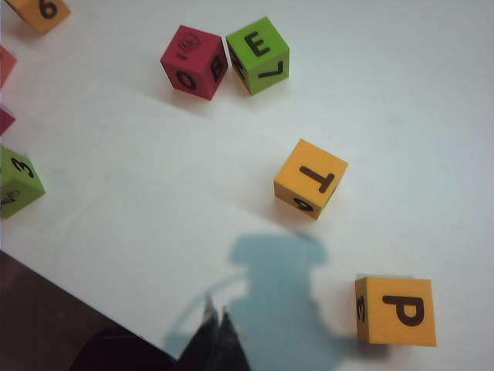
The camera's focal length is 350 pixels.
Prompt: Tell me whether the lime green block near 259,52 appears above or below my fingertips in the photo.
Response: above

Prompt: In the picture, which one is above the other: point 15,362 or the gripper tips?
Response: the gripper tips

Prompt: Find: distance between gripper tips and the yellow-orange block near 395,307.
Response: 22.8cm

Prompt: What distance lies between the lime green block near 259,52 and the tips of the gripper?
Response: 32.6cm

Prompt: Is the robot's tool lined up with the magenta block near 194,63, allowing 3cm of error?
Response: no

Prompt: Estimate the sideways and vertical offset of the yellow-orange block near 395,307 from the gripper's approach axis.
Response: right 12.0cm and down 14.6cm

